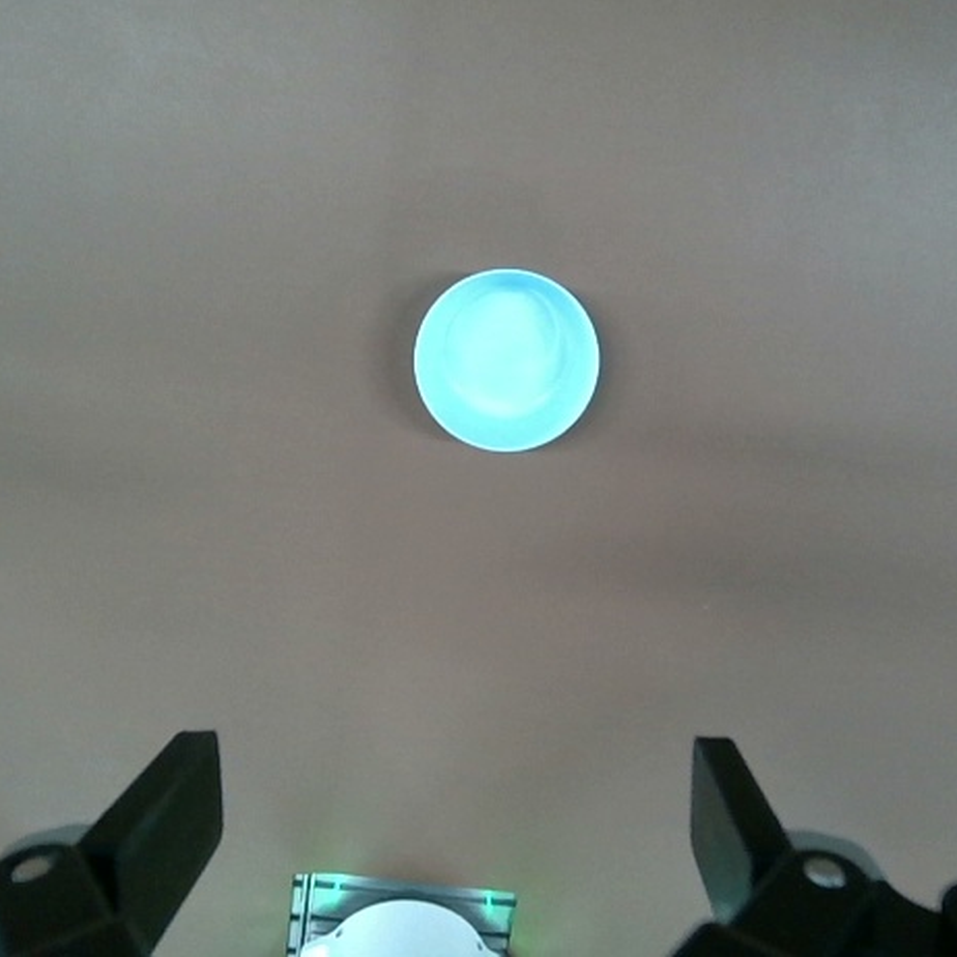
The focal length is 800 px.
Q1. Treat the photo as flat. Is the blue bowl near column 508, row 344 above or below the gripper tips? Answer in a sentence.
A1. The blue bowl near column 508, row 344 appears above the gripper tips in the photo.

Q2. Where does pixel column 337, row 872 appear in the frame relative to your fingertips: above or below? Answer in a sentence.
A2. In the frame, pixel column 337, row 872 is below the fingertips.

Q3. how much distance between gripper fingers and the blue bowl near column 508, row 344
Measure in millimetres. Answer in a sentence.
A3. From the end effector fingertips to the blue bowl it is 416 millimeters.

